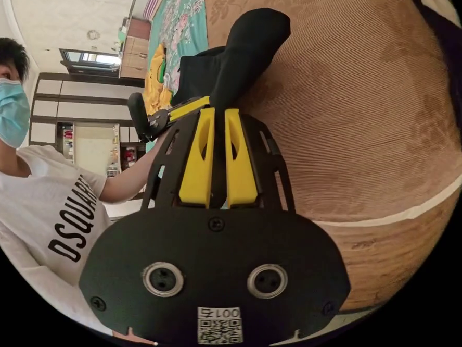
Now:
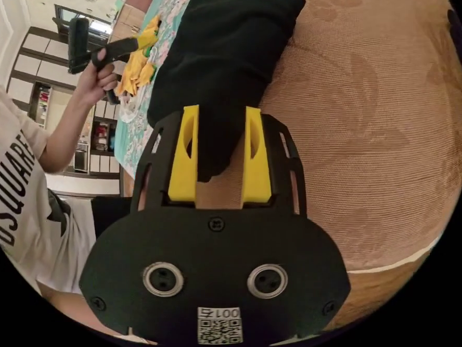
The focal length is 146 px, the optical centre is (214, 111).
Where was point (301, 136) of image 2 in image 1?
[283, 125]
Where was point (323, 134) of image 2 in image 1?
[297, 121]
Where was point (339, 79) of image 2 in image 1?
[303, 80]
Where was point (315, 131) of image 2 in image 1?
[291, 120]
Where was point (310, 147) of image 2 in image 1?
[291, 132]
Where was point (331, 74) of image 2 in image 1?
[296, 78]
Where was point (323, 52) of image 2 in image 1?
[289, 62]
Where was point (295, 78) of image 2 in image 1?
[273, 86]
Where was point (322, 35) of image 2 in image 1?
[288, 48]
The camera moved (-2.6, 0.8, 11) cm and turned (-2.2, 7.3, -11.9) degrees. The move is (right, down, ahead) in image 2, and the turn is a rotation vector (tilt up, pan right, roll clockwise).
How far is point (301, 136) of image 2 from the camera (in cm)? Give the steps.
Match in image 1: (283, 125)
Lens distortion: too large to triangulate
Estimated depth ≈ 18.0 cm
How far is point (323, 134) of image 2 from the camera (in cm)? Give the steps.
Match in image 1: (297, 121)
Lens distortion: too large to triangulate
Estimated depth ≈ 16.0 cm
